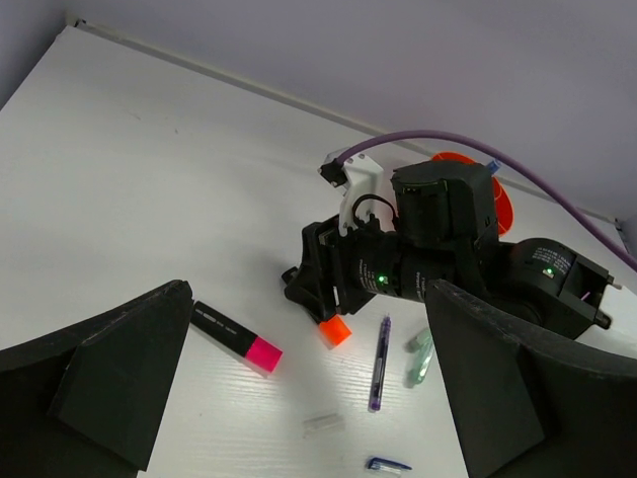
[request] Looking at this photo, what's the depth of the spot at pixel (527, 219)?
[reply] about 74.0 centimetres
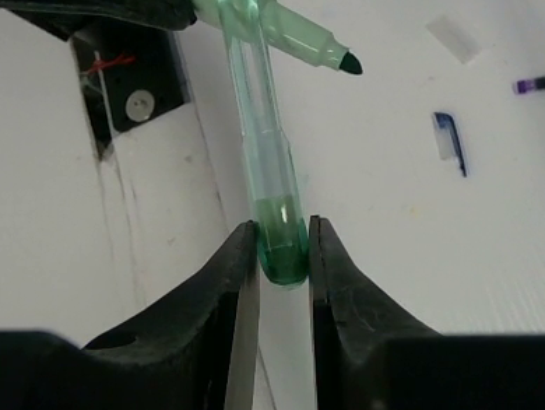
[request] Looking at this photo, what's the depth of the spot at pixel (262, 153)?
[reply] about 14.2 centimetres
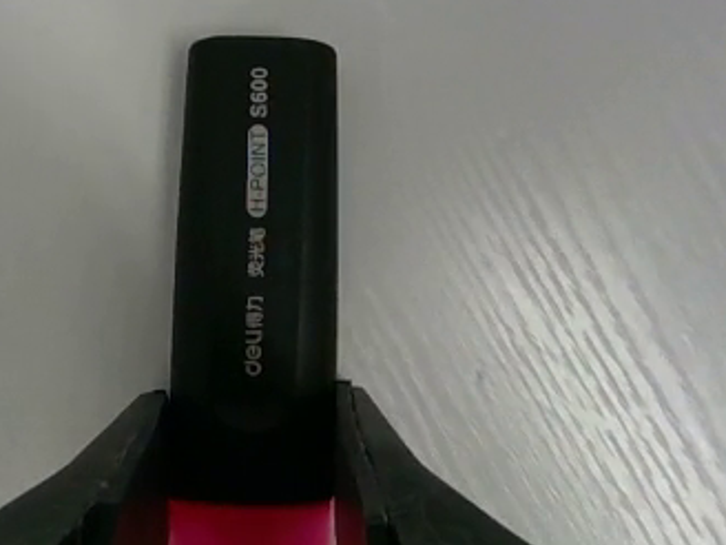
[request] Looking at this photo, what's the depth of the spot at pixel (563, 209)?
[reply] about 15.3 centimetres
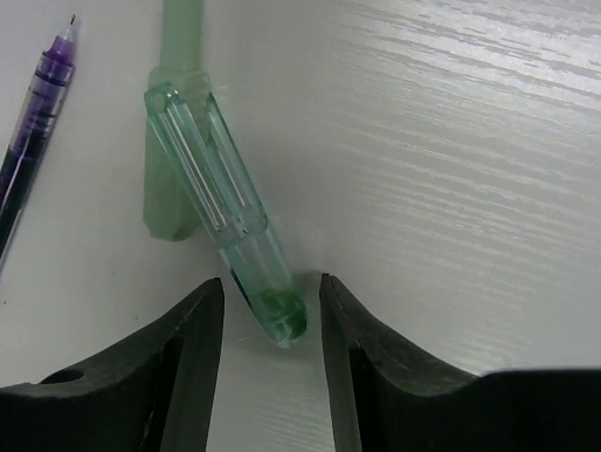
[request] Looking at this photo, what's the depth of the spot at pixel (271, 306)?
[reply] about 14.4 centimetres
